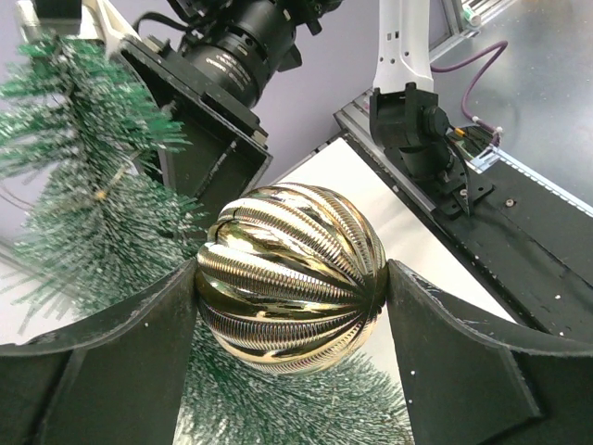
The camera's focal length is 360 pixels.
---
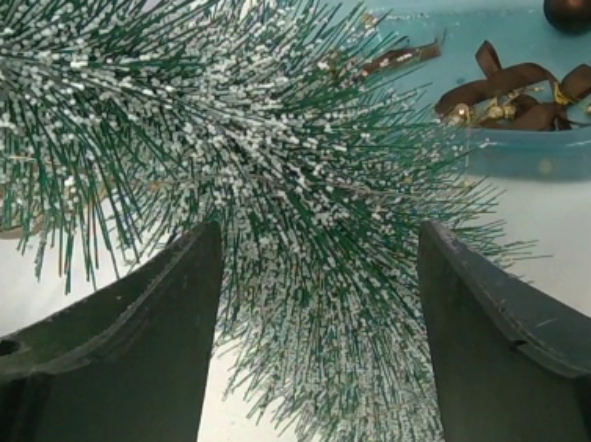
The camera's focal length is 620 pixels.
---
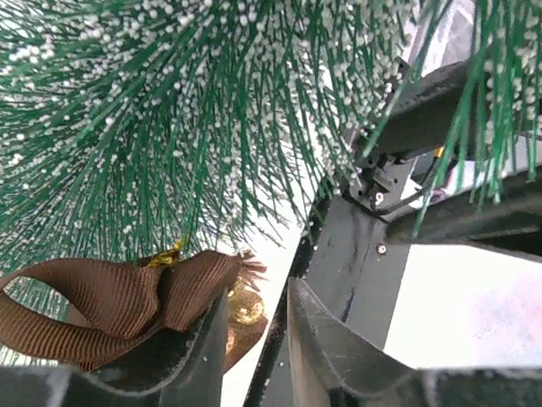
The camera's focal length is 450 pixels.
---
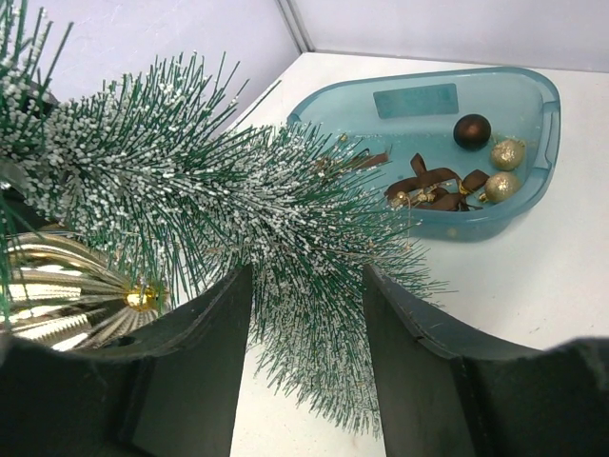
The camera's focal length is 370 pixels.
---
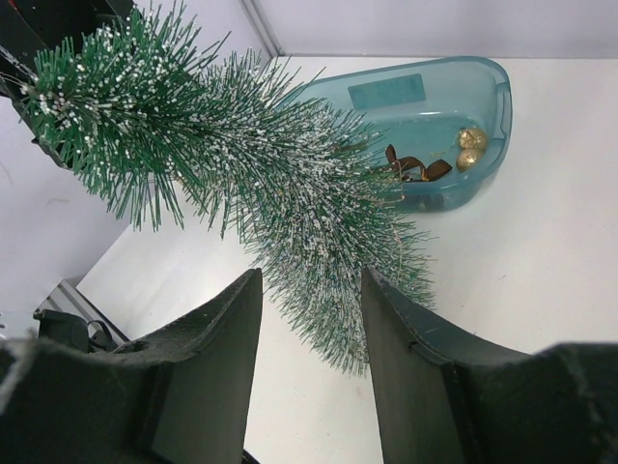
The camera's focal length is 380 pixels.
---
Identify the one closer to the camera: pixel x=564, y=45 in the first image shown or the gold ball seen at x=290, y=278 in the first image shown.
The gold ball seen at x=290, y=278 in the first image shown
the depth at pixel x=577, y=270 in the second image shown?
40.4 centimeters
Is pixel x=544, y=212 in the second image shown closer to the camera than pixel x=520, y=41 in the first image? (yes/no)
Yes
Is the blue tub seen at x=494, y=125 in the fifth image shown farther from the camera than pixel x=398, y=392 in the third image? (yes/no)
Yes
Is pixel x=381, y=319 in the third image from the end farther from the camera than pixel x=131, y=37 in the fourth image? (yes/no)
No
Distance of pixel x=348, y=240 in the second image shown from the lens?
17.6 centimeters
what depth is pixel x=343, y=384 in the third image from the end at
6.3 centimeters
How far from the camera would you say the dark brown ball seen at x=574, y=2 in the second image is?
47.4 centimeters
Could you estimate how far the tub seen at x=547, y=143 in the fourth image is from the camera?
38.4 centimeters
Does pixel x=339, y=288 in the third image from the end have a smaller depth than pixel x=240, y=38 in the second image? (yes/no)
No
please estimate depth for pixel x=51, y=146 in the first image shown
14.2 centimeters
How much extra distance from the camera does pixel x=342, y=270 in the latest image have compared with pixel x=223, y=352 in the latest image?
14.8 centimeters
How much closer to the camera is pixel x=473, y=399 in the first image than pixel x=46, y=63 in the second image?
5.7 centimeters
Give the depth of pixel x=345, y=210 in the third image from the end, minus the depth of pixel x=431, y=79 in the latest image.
-10.6 centimeters
